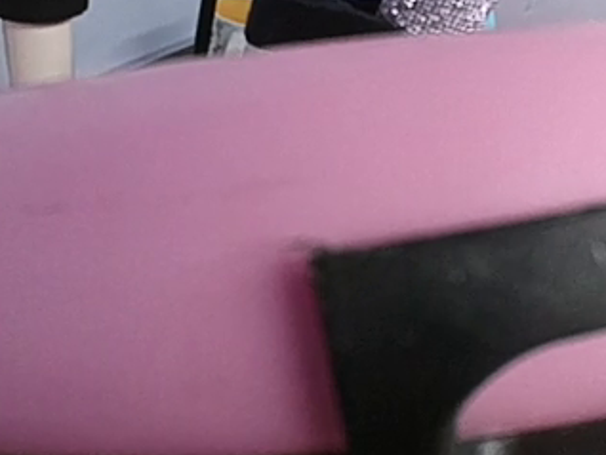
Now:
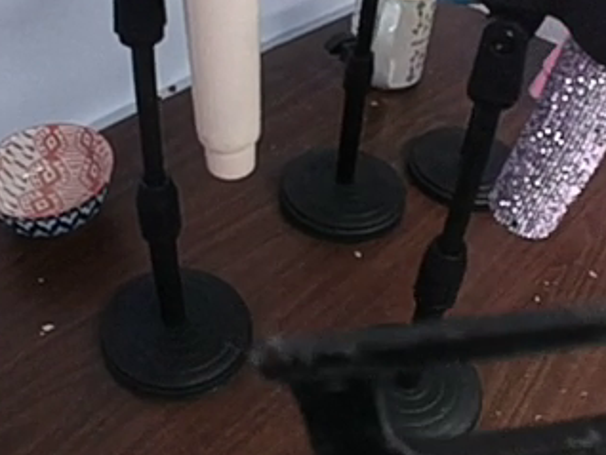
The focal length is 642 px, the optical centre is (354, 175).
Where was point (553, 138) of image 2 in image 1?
hidden
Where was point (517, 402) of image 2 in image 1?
hidden
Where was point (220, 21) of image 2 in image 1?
[34, 61]
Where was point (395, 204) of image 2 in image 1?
hidden
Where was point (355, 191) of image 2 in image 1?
hidden
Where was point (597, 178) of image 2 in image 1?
hidden
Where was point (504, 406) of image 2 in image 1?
hidden
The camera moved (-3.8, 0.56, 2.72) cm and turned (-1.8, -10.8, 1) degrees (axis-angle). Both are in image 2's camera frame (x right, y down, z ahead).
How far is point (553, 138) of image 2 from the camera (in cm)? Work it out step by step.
Same point in image 1: hidden, so can't triangulate
Depth ≈ 25.9 cm
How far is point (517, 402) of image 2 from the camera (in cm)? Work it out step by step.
Same point in image 1: hidden, so can't triangulate
Depth ≈ 42.5 cm
